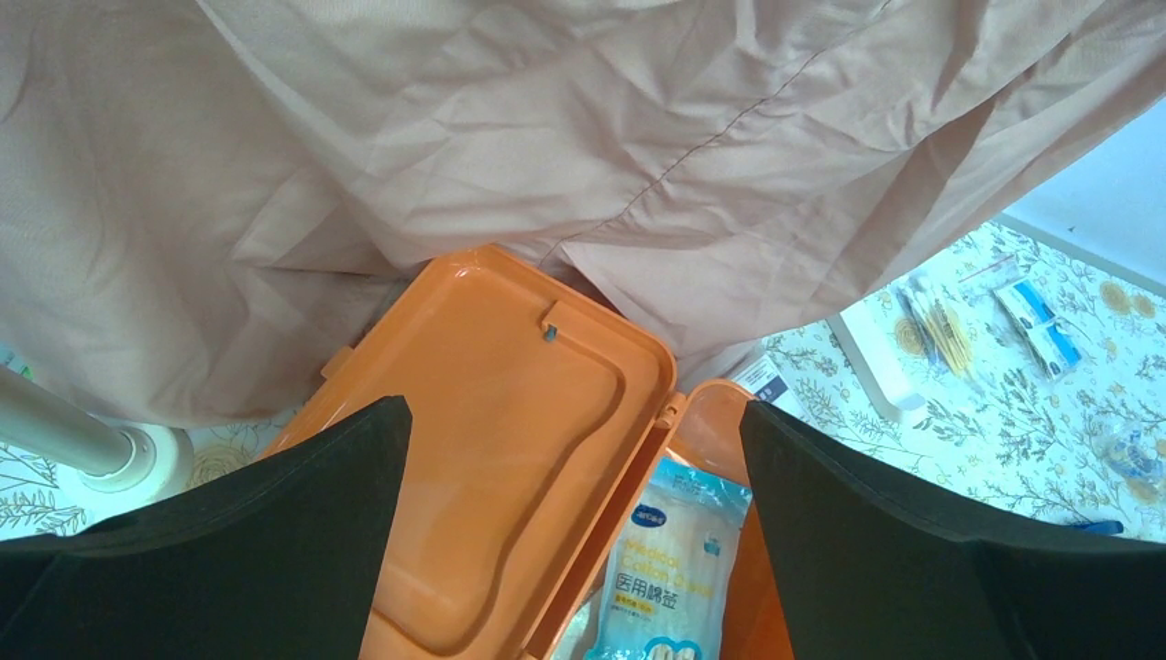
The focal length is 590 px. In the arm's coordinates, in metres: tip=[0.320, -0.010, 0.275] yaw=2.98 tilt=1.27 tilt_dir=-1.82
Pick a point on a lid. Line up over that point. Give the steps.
Lid: pixel (532, 378)
Going straight down, the gripper lands at: (493, 494)
Offset right in the image ≈ 0.019 m
Offset up in the image ≈ 0.065 m
Image right, in the arm's axes = (cos(yaw), sin(yaw)) = (cos(2.98), sin(2.98)) = (-0.987, 0.161)
Image up, in the arm's axes = (-sin(yaw), cos(yaw)) = (-0.161, -0.987)
Move = offset right * image right + offset up * image up = 0.019 * (-0.987, 0.161) + 0.065 * (-0.161, -0.987) = (-0.029, -0.061) m
Goal = tip + move = (0.320, -0.010) + (-0.029, -0.061) = (0.291, -0.071) m
Length of the move = sqrt((-0.029)^2 + (-0.061)^2) = 0.068 m
Lined up to begin with (within 0.02 m)? 0.068 >= 0.02, so no
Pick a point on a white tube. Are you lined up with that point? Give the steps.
White tube: pixel (46, 426)
Going straight down, the gripper lands at: (493, 494)
Offset right in the image ≈ -0.191 m
Offset up in the image ≈ 0.018 m
Image right, in the arm's axes = (cos(yaw), sin(yaw)) = (cos(2.98), sin(2.98)) = (-0.987, 0.161)
Image up, in the arm's axes = (-sin(yaw), cos(yaw)) = (-0.161, -0.987)
Move = offset right * image right + offset up * image up = -0.191 * (-0.987, 0.161) + 0.018 * (-0.161, -0.987) = (0.186, -0.049) m
Goal = tip + move = (0.320, -0.010) + (0.186, -0.049) = (0.506, -0.059) m
Length of the move = sqrt(0.186^2 + (-0.049)^2) = 0.192 m
Lined up (within 0.02 m)? 0.192 >= 0.02, so no
